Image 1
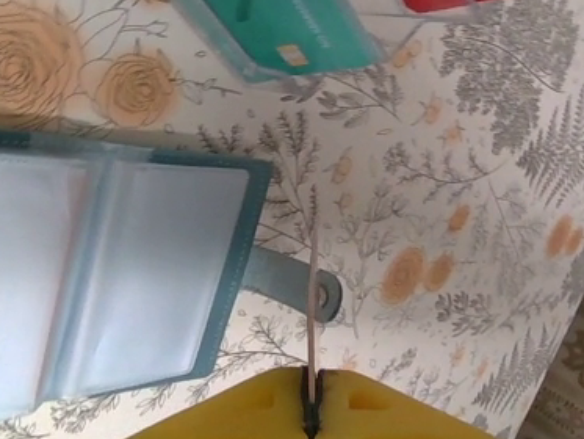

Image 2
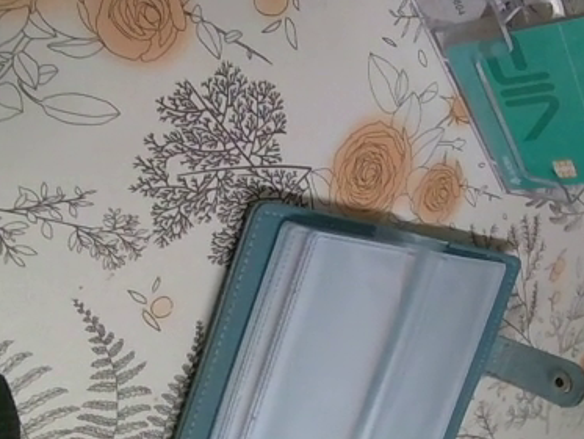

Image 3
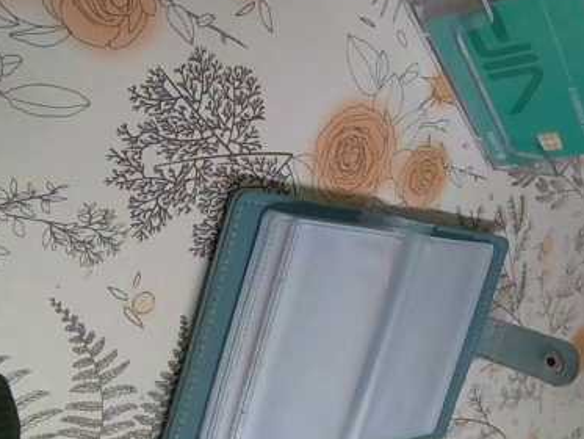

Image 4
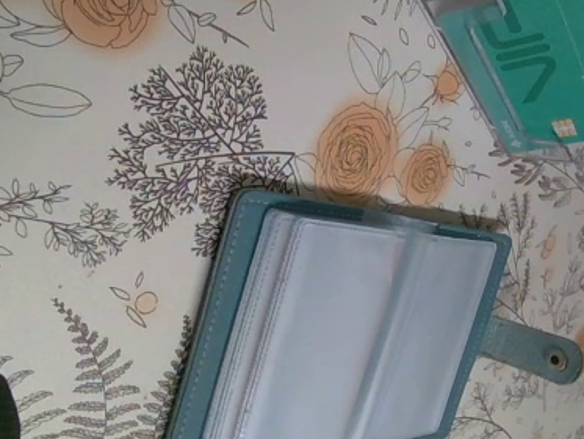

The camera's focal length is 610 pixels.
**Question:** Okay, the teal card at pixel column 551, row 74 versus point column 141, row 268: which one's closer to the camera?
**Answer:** Point column 141, row 268.

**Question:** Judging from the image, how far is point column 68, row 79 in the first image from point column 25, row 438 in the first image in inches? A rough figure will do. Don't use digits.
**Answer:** Six inches.

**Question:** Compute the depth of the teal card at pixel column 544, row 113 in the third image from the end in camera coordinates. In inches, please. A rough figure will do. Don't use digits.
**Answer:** Nine inches.

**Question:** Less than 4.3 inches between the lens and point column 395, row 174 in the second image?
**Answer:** No.

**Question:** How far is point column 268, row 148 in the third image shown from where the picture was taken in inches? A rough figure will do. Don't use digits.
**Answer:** Eight inches.

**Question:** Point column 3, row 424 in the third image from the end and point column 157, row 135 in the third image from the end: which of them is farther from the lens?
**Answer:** Point column 157, row 135 in the third image from the end.

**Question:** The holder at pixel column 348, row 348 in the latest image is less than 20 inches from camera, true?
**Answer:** Yes.

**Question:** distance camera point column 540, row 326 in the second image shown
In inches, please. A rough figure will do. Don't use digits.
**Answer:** Thirteen inches.

